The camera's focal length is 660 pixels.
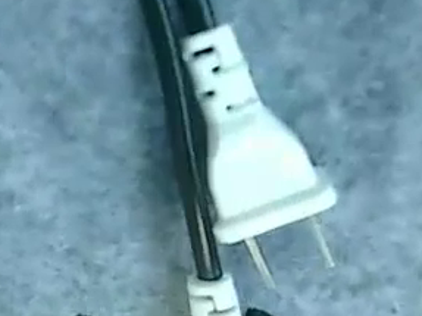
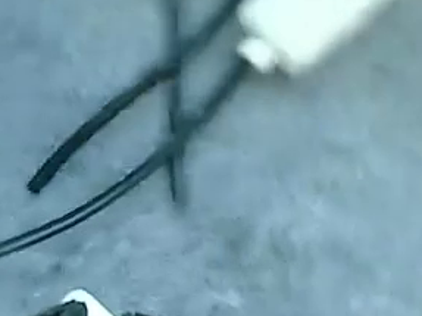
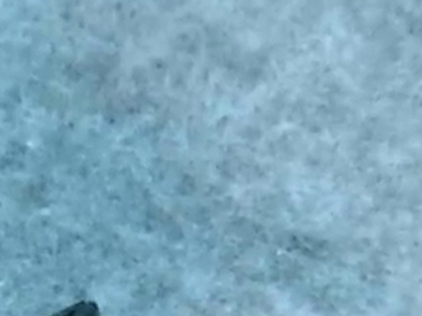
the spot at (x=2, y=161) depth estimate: 12 cm
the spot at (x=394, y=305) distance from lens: 13 cm
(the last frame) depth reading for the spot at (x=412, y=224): 13 cm
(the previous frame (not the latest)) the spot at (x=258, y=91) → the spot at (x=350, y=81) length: 3 cm
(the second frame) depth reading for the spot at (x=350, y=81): 24 cm
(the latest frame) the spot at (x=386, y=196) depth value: 13 cm
